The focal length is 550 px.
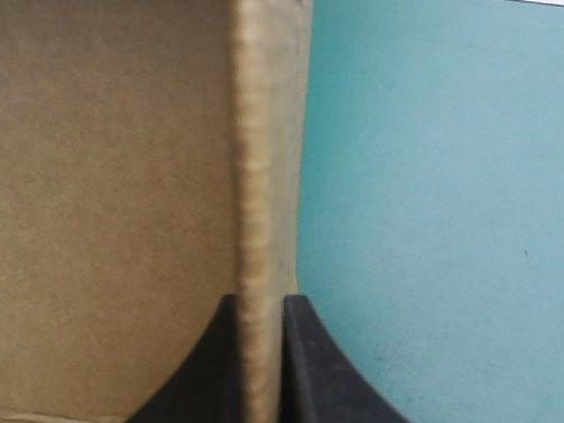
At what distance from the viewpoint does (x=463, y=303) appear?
365 millimetres

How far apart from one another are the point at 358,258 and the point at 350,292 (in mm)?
24

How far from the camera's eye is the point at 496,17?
0.45 meters

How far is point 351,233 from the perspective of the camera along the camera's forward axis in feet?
1.30

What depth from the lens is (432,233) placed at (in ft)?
1.27

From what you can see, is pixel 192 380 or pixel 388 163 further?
pixel 388 163

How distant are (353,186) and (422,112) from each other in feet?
0.26

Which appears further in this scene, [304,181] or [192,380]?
[304,181]

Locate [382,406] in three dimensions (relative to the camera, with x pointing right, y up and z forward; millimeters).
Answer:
(14, -27, 80)

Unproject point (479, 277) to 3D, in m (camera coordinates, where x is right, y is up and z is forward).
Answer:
(0.128, -0.043, 0.370)

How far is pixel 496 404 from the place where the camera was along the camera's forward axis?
340 mm

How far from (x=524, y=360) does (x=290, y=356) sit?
29.8cm

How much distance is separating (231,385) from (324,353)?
18mm

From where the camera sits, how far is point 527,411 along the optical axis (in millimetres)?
336

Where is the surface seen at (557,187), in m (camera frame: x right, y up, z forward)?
(0.186, 0.016, 0.385)

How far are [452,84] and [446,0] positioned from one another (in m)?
0.08

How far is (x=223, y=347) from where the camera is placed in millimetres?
94

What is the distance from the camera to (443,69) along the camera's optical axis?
1.428ft

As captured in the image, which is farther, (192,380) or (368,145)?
(368,145)

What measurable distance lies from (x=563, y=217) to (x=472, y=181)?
6.0cm

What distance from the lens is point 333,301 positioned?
1.242 ft
